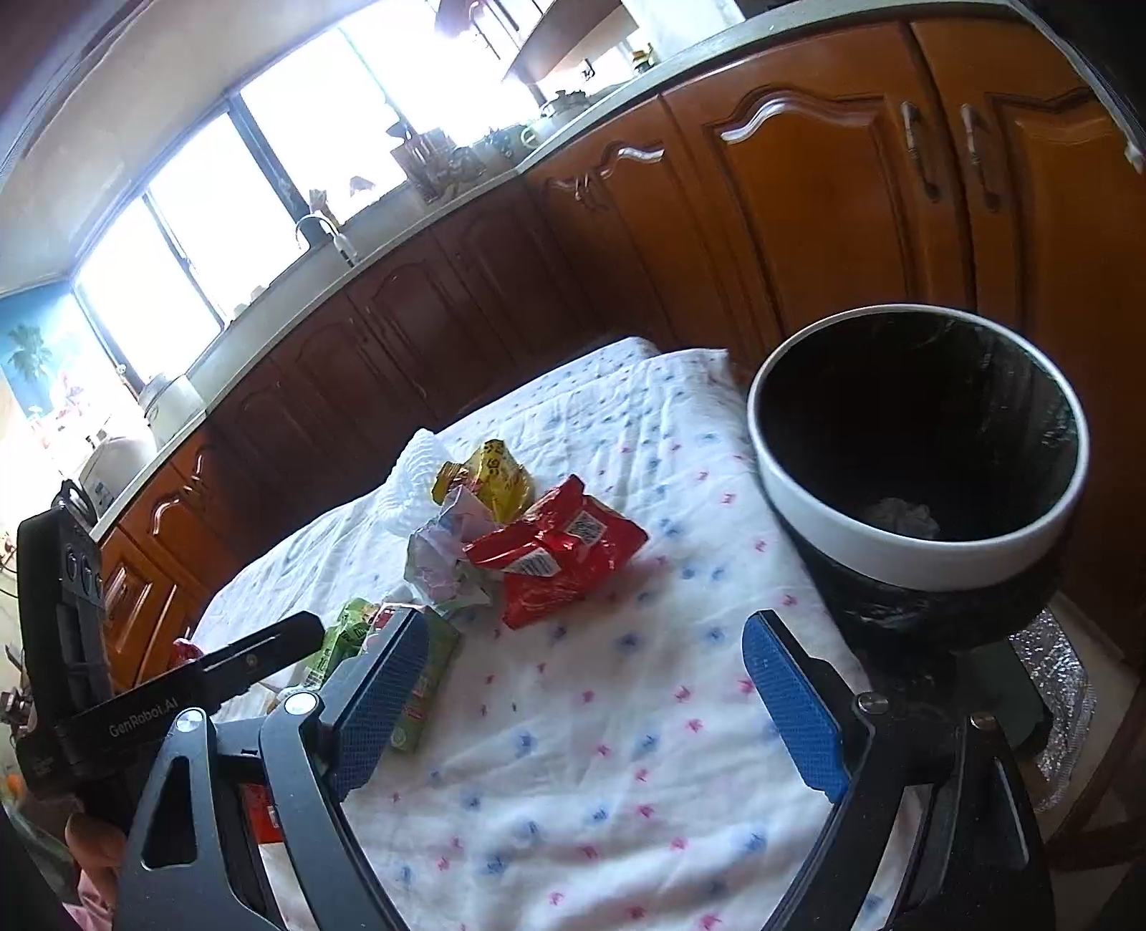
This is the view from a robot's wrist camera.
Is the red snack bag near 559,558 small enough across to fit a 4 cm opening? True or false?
False
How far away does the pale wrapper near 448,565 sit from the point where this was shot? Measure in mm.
Approximately 222 mm
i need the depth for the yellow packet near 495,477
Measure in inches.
Approximately 11.0 in
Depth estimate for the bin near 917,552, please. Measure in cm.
Approximately 12.5 cm
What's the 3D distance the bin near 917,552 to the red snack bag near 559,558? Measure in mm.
Approximately 153 mm
